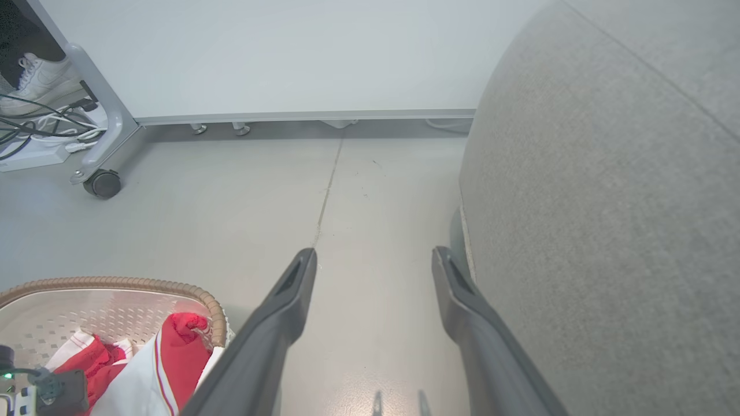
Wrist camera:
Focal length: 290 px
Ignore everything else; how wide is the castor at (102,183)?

6.0 cm

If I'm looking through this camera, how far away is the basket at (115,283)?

27.1 cm

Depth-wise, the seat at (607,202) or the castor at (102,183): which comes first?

the seat

